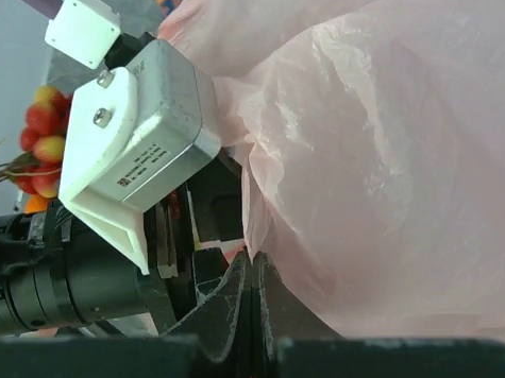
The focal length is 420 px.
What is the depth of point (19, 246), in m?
0.180
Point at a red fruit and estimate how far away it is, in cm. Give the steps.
Location: (44, 119)
Opposite edges: (35, 131), (51, 104)
Span in pixels = √((51 − 35)² + (131 − 104)²) = 31 px
Physical span ≈ 3.7 cm
Depth = focal length × physical span ÷ span in pixels = 420 × 3.7 ÷ 31 = 50.1 cm
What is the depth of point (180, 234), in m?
0.185
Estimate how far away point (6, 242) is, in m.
0.181
